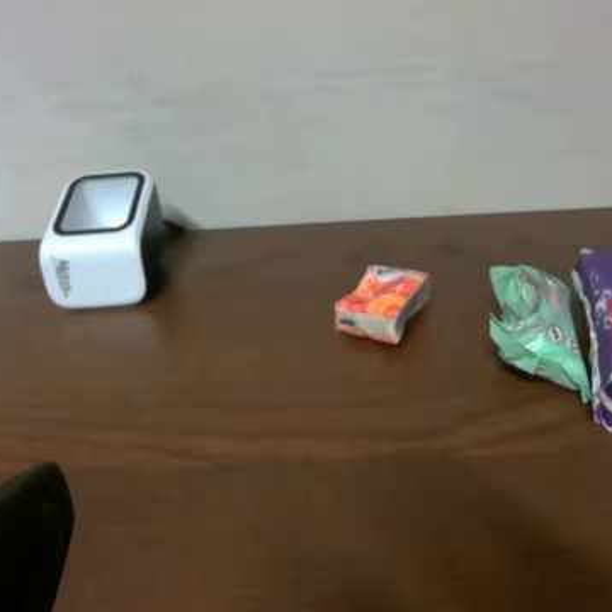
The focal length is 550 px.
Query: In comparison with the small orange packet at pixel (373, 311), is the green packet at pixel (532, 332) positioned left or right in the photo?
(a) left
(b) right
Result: b
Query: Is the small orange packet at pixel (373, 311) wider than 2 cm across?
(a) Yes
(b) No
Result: a
